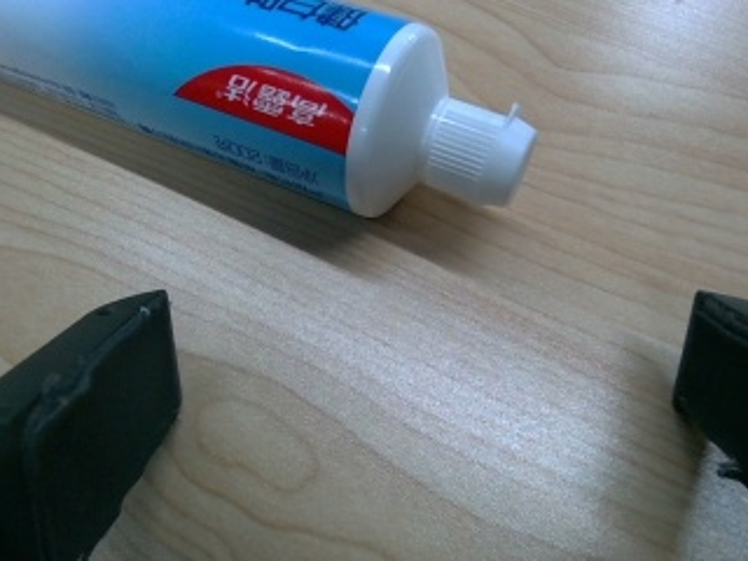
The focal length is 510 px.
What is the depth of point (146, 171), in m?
0.122
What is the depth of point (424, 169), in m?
0.096
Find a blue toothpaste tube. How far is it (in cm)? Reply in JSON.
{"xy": [293, 87], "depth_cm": 8.9}
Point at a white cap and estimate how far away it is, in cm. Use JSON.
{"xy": [478, 139], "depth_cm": 9.1}
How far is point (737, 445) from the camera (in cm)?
7.3
